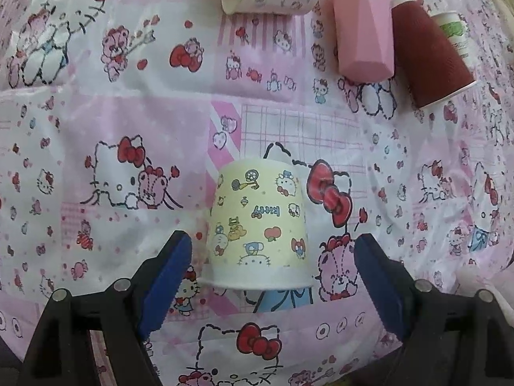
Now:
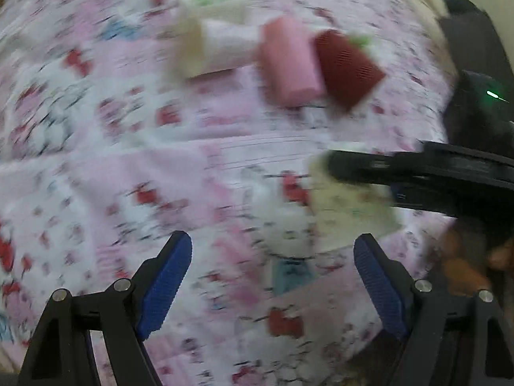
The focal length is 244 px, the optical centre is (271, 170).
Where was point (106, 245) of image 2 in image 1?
[75, 202]
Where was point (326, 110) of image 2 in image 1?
[392, 97]
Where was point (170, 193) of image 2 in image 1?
[161, 155]
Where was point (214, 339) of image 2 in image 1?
[169, 339]
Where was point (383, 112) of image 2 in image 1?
[455, 120]
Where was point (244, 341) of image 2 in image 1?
[204, 348]
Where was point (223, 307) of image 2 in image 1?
[189, 310]
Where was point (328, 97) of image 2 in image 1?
[398, 82]
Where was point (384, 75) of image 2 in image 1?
[469, 77]
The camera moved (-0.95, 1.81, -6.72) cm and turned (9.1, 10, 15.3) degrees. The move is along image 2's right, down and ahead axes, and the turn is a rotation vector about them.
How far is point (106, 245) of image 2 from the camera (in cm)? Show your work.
In image 1: (75, 202)
Lens distortion: too large to triangulate
Depth ~ 16.8 cm
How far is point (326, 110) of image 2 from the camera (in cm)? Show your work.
In image 1: (392, 97)
Lens distortion: too large to triangulate
Depth ~ 34.0 cm
